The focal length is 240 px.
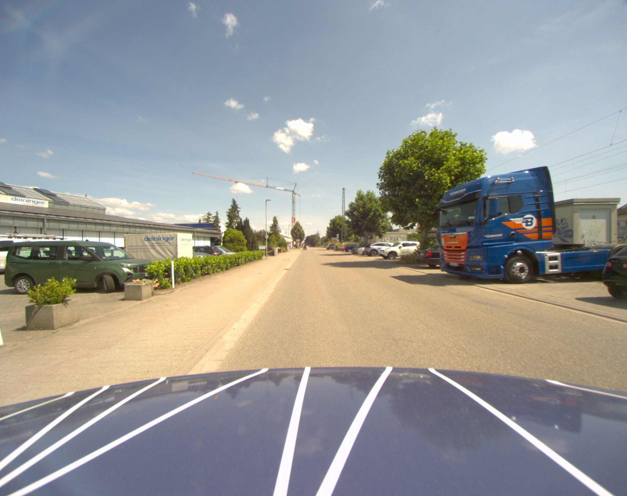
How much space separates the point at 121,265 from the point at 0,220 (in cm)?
1261

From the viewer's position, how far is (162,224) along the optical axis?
26455mm

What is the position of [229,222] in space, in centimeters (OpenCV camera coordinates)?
(-1252, -386, 3556)

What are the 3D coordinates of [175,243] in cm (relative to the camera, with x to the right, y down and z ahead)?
(-645, -21, 1108)

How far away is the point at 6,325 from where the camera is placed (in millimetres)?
4997

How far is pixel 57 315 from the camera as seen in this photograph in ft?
14.4

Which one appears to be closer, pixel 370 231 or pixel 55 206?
pixel 55 206

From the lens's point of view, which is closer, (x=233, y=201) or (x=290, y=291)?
(x=290, y=291)

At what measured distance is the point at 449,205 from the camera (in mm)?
9362

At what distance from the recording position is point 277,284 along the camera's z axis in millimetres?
10121

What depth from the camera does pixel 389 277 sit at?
435 inches

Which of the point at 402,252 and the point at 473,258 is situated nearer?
the point at 473,258

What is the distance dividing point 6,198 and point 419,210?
31.5 m

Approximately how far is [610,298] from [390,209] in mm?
10714

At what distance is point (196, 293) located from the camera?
8.20 meters

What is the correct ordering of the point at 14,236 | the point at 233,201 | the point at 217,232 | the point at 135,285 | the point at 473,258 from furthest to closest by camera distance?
1. the point at 233,201
2. the point at 217,232
3. the point at 14,236
4. the point at 473,258
5. the point at 135,285

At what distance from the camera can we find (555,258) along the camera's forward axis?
26.7 feet

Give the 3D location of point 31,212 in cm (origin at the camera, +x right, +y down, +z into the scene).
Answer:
(-1868, -233, 1549)

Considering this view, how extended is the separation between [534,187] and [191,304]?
11434mm

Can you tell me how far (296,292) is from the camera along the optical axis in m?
8.39

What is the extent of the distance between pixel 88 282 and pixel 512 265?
1383cm

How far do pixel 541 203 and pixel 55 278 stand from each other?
16.0 meters

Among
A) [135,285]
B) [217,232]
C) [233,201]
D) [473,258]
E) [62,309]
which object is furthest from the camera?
[233,201]
